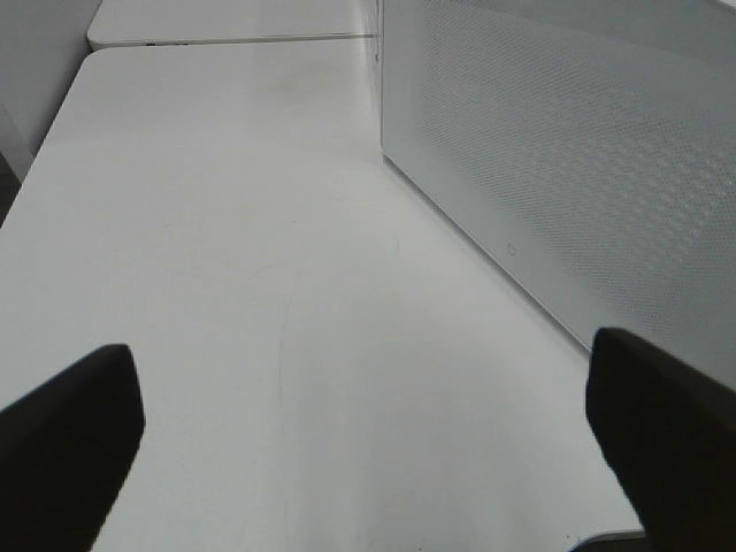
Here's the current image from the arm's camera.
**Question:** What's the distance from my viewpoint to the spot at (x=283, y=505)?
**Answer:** approximately 0.341m

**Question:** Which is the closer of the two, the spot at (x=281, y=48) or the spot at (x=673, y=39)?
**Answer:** the spot at (x=673, y=39)

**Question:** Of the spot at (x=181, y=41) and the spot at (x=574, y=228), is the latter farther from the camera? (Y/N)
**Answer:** N

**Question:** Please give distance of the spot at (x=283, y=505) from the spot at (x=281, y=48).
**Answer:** approximately 0.530m

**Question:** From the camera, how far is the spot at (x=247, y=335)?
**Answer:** approximately 0.421m

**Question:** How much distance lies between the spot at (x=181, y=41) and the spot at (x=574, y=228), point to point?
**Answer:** approximately 0.555m

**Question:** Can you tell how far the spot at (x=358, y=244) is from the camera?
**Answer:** approximately 0.478m

